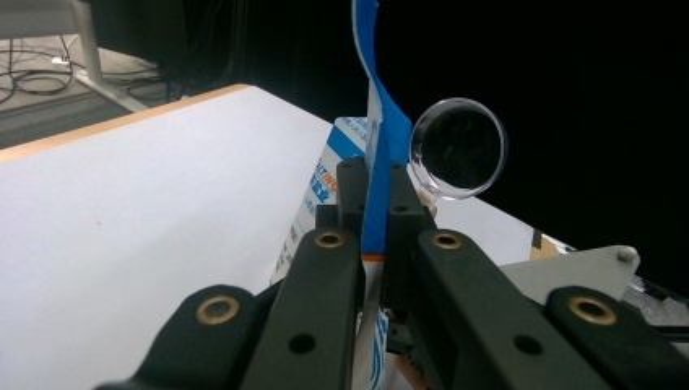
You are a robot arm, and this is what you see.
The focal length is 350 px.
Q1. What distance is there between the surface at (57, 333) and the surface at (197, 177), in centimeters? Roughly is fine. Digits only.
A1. 20

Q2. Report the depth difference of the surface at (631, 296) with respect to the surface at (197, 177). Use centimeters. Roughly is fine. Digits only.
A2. 103

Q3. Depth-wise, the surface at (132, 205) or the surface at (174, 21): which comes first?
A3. surface at (132, 205)

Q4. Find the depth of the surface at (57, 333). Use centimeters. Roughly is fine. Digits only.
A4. 24

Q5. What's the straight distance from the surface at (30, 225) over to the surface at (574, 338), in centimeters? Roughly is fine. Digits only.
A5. 39

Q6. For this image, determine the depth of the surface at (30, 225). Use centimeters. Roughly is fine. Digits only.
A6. 30

